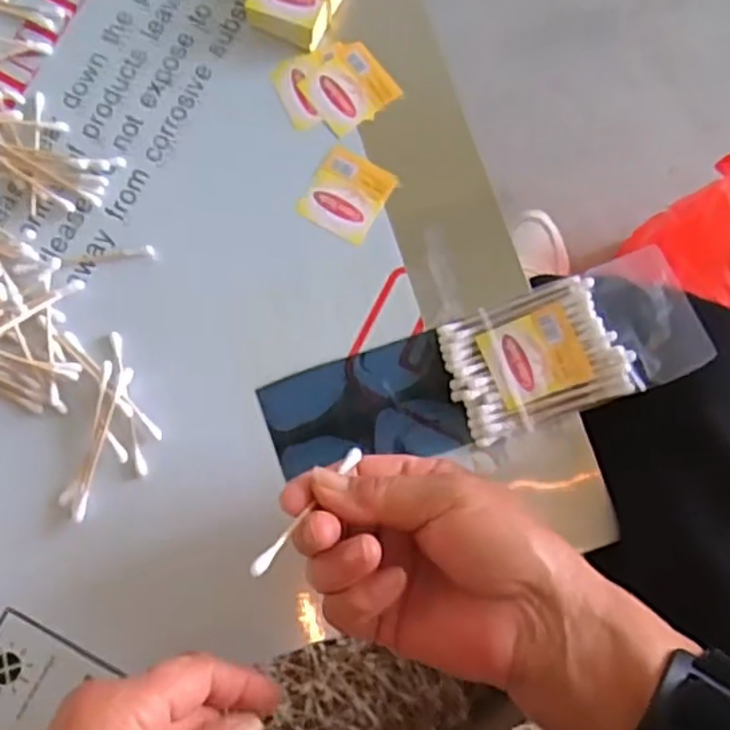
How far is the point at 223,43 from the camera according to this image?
16.27 inches

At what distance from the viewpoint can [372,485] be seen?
29.6 cm

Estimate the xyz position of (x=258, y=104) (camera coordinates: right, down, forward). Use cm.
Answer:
(-5.7, -14.0, 40.6)

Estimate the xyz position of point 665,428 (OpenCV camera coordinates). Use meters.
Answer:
(0.136, 0.029, 0.341)

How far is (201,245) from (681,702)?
0.29m

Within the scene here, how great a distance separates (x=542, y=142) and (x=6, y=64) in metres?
0.65

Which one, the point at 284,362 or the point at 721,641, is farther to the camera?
the point at 284,362

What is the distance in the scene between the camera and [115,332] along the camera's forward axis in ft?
1.25

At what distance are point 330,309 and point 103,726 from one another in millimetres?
210

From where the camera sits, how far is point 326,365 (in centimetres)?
37.9

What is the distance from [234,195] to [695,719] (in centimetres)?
30.8

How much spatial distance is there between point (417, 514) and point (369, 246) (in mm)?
156

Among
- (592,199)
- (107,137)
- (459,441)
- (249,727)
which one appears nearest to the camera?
(249,727)

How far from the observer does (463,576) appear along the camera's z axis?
0.28 metres

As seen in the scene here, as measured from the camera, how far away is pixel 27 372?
37.0 centimetres

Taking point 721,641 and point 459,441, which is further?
point 459,441

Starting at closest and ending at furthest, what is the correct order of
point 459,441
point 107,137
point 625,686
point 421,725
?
point 625,686 < point 459,441 < point 107,137 < point 421,725

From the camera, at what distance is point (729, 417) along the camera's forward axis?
1.104ft

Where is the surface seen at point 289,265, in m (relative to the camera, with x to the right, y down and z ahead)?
(-0.039, -0.051, 0.389)

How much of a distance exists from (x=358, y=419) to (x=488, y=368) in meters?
0.07

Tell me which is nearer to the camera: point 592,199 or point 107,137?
point 107,137

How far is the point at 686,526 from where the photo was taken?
12.65 inches

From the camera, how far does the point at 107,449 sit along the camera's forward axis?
0.36m
